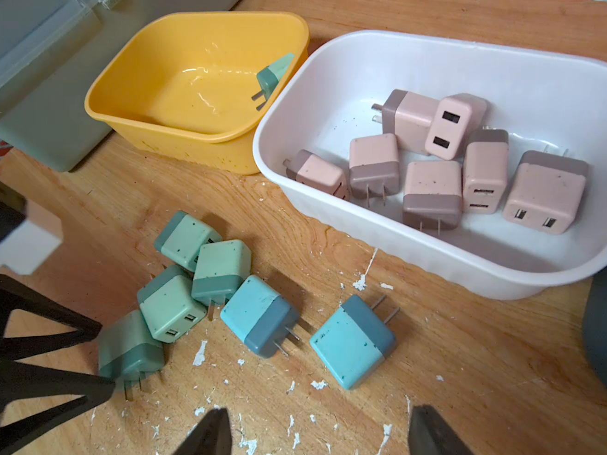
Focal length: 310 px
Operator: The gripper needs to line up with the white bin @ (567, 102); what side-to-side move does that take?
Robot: 177 mm right
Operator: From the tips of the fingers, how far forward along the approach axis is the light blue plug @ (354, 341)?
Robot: about 93 mm
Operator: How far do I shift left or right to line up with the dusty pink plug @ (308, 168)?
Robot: 11 mm left
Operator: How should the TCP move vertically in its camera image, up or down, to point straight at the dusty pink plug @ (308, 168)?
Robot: up
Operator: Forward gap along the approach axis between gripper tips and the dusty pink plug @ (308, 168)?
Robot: about 189 mm
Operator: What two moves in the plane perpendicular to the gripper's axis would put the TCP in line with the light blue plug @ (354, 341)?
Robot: 22 mm right, 54 mm down
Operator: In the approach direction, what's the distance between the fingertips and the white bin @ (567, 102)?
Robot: about 182 mm
